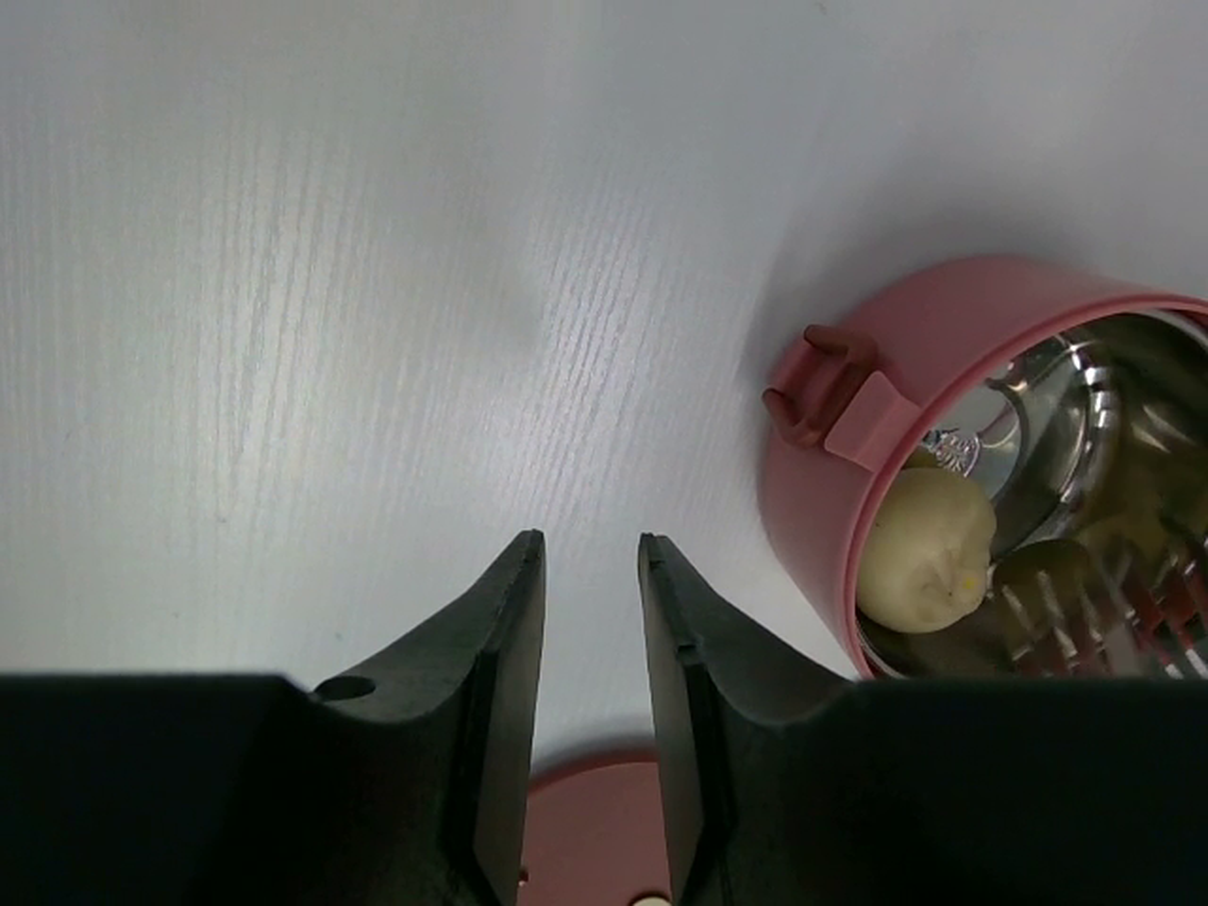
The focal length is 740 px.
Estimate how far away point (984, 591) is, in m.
0.246
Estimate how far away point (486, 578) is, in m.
0.118
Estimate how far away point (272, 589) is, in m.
0.244
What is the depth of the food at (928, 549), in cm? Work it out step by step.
Real span ≈ 5.6 cm
Edge pixels: (908, 631), (948, 472)
Apparent span = sqrt((948 - 908)^2 + (631 - 472)^2) = 164 px
Distance from the camera = focal length * real span / apparent span = 740 * 5.6 / 164 = 25.3 cm
